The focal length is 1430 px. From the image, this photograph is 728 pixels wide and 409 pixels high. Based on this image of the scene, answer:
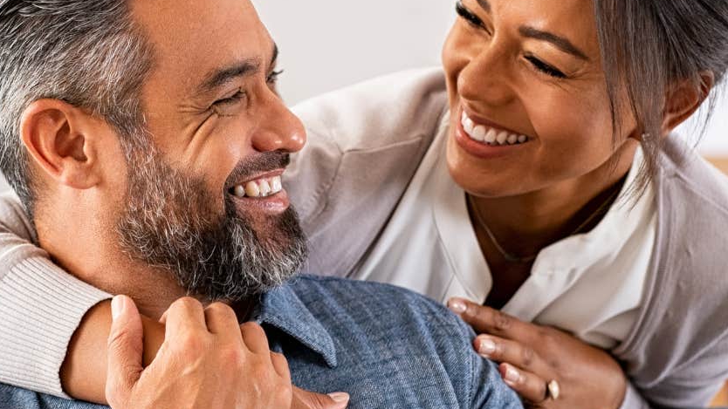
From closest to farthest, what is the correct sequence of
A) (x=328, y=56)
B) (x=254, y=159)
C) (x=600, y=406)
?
1. (x=254, y=159)
2. (x=600, y=406)
3. (x=328, y=56)

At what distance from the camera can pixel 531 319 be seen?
1640mm

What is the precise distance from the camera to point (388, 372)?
1.37 meters

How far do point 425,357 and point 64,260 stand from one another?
365 millimetres

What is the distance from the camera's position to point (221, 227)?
1314mm

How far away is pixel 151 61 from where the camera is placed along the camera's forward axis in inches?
52.0

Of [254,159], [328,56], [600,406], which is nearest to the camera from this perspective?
[254,159]

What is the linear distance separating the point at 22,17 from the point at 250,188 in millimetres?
275

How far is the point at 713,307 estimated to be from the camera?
5.23ft

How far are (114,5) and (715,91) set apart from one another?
0.66 meters

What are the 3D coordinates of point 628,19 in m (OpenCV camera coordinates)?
(0.25, -0.18, 1.43)

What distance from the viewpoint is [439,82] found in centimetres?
171

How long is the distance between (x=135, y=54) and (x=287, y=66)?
513 centimetres

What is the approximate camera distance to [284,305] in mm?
1384

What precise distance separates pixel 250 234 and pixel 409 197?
35 centimetres

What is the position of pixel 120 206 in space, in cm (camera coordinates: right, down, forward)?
(-23, 0, 133)

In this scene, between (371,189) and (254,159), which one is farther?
(371,189)

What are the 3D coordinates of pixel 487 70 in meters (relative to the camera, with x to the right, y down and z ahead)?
(0.12, -0.13, 1.47)

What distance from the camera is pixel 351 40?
21.5ft

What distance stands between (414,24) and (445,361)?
5.30 meters

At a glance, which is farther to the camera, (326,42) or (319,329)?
(326,42)

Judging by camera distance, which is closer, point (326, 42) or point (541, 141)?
point (541, 141)

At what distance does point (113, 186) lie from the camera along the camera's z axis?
1.33 metres
